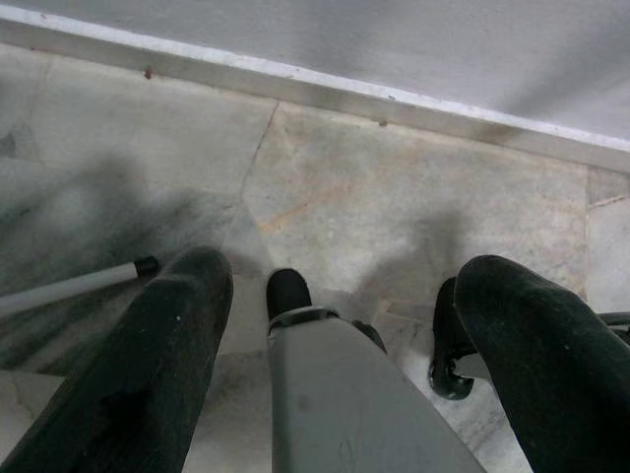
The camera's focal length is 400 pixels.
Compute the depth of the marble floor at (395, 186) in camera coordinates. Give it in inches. 26.1in.
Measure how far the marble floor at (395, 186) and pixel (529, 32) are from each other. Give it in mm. 300mm.
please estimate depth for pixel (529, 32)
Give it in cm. 40.6cm.
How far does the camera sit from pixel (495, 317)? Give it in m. 0.085m.
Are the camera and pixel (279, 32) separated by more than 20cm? Yes.
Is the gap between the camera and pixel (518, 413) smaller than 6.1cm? No.
